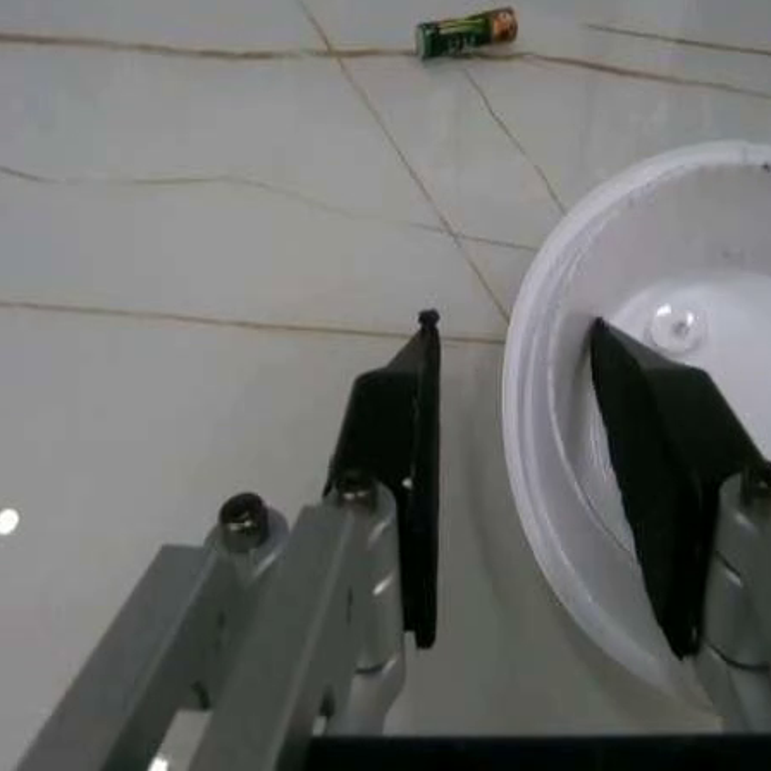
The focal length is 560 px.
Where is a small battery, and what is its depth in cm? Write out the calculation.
Location: (443, 38)
Endpoints: (416, 43), (516, 23)
Apparent size = √((516 - 416)² + (43 - 23)²) = 102 px
Physical size ≈ 4.1 cm
Depth = focal length · physical size / apparent size = 560 · 4.1 / 102 = 22.5 cm
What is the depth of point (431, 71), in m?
0.209
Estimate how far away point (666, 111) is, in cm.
21.2
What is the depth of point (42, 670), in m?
0.095
